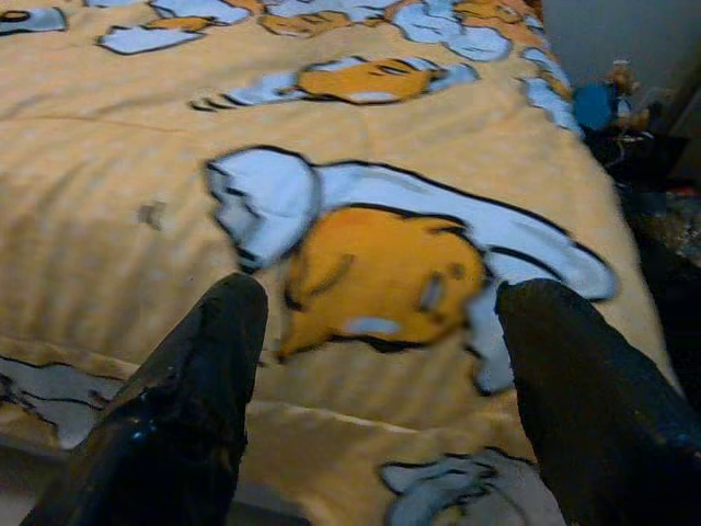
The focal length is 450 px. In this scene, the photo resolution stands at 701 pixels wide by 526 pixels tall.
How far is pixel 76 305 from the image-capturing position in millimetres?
341

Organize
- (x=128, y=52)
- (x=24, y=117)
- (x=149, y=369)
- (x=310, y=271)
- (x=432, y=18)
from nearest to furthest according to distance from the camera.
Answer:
(x=149, y=369)
(x=310, y=271)
(x=24, y=117)
(x=128, y=52)
(x=432, y=18)

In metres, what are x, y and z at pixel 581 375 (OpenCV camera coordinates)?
(0.038, 0.019, 0.071)

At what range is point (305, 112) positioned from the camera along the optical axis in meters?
0.390

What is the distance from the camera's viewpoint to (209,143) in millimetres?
359

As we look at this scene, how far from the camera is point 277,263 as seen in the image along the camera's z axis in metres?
0.307

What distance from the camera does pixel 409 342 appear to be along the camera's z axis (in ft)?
0.980

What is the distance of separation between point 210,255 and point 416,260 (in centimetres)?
14.5

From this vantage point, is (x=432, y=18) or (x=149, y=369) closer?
(x=149, y=369)

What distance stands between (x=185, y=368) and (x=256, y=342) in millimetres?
32

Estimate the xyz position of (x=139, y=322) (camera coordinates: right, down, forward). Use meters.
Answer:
(-0.162, 0.047, 0.334)

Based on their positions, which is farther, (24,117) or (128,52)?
(128,52)

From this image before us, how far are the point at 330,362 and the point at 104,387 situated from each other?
0.740 feet

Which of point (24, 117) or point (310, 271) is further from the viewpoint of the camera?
point (24, 117)

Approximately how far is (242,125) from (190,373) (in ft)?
1.133

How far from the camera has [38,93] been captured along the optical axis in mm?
408

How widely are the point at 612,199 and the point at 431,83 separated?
20.5 centimetres

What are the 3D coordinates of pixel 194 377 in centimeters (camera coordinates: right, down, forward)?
(-2.3, 1.7, 6.4)

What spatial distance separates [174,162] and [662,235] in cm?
93.1

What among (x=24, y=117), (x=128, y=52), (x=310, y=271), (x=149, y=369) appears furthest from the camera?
(x=128, y=52)

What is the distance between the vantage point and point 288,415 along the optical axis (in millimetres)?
333

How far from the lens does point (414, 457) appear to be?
1.123 feet

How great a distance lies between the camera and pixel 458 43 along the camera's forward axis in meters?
0.539
